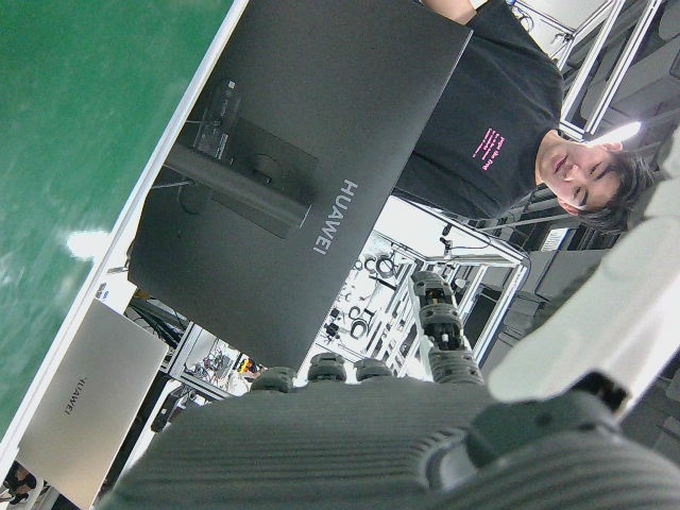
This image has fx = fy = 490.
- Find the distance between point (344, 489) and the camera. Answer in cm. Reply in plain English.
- Point (344, 489) has a depth from the camera of 7.0 centimetres.
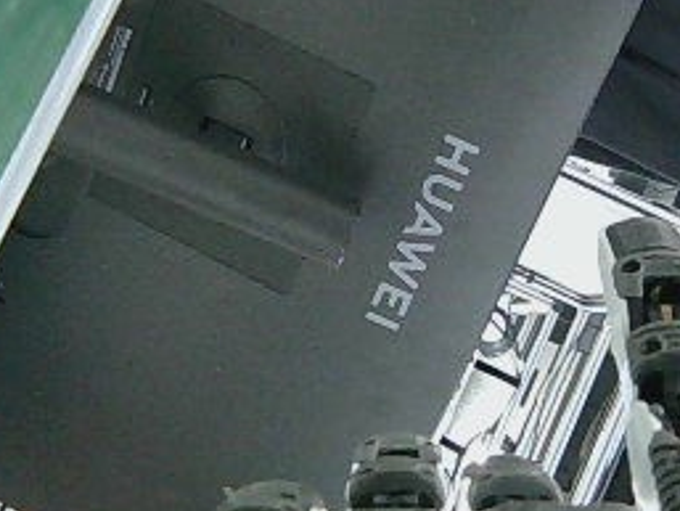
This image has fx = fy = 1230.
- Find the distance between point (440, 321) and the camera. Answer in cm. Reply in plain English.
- Point (440, 321) has a depth from the camera of 61.1 centimetres.
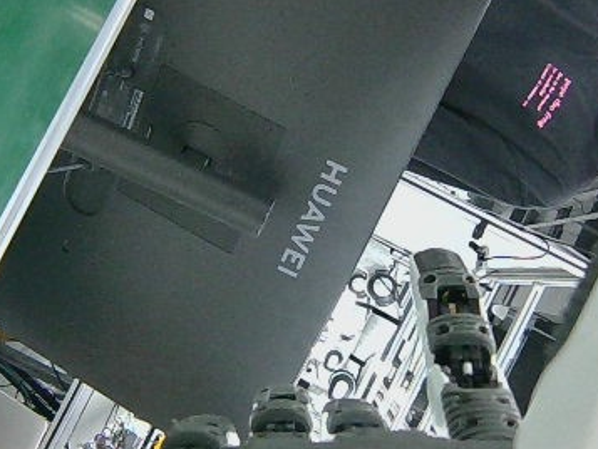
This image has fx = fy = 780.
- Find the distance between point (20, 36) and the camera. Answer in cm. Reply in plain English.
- Point (20, 36) has a depth from the camera of 22.2 centimetres.
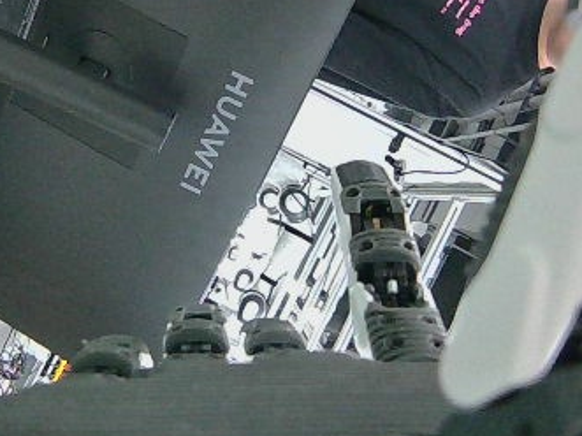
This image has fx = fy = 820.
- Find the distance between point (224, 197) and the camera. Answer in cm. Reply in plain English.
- Point (224, 197) has a depth from the camera of 64.2 centimetres.
